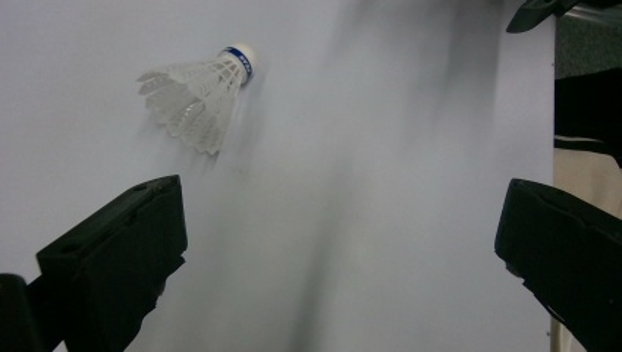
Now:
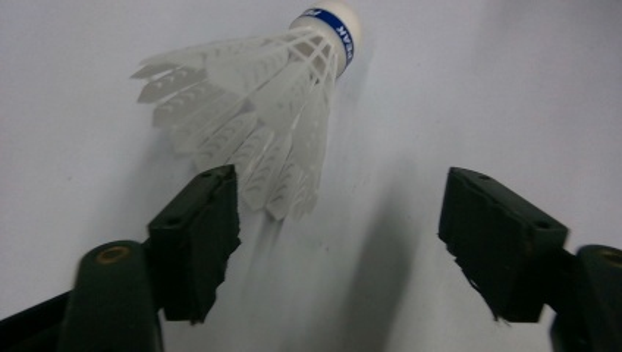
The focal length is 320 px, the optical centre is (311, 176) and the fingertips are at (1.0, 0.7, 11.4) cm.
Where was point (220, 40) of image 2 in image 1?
[181, 62]
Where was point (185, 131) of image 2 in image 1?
[162, 111]
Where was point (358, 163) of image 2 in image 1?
[259, 126]
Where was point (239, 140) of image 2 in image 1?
[192, 117]
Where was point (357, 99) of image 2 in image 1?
[259, 93]
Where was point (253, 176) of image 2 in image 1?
[200, 136]
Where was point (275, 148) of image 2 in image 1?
[211, 121]
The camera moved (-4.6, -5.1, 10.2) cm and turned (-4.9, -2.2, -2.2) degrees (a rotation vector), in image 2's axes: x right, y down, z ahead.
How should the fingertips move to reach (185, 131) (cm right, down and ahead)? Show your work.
Match in image 1: (162, 111)
Lens distortion: small
Corrected for the turn = (162, 111) rotated by (4.9, 2.2, 2.2) degrees = (177, 78)
Shift in y = 78 - 131 = -53 px
Pixels from centre = 78 - 176 = -98 px
Depth = (focal length * move down - pixels from centre * move ahead) / shift = (320 * (-5.1) - (-98) * 10.2) / (-53) = (-1632 - (-999.6)) / (-53) = -632.4 / (-53) = 11.9 cm
Right of the camera = (x - centre x) * depth / focal length = (185 - 311) * 11.9 / 320 = -4.7 cm
Down from the camera = (y - centre y) * depth / focal length = (131 - 176) * 11.9 / 320 = -1.7 cm
Offset = (right, down, depth) - fingertips = (-4.7, -1.7, 11.9) - (1.0, 0.7, 11.4) = (-5.7, -2.4, 0.5) cm
Between the fingers? no
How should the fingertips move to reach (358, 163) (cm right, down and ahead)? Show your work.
Match in image 1: (259, 126)
Lens distortion: small
Corrected for the turn = (259, 126) rotated by (4.9, 2.2, 2.2) degrees = (273, 96)
Shift in x = 273 - 358 = -85 px
Pixels from centre = 273 - 311 = -38 px
Depth = (focal length * move right - pixels from centre * move ahead) / shift = (320 * (-4.6) - (-38) * 10.2) / (-85) = (-1472 - (-387.6)) / (-85) = -1084.4 / (-85) = 12.8 cm
Right of the camera = (x - centre x) * depth / focal length = (358 - 311) * 12.8 / 320 = 1.9 cm
Down from the camera = (y - centre y) * depth / focal length = (163 - 176) * 12.8 / 320 = -0.5 cm
Offset = (right, down, depth) - fingertips = (1.9, -0.5, 12.8) - (1.0, 0.7, 11.4) = (0.9, -1.2, 1.4) cm
Between the fingers? no
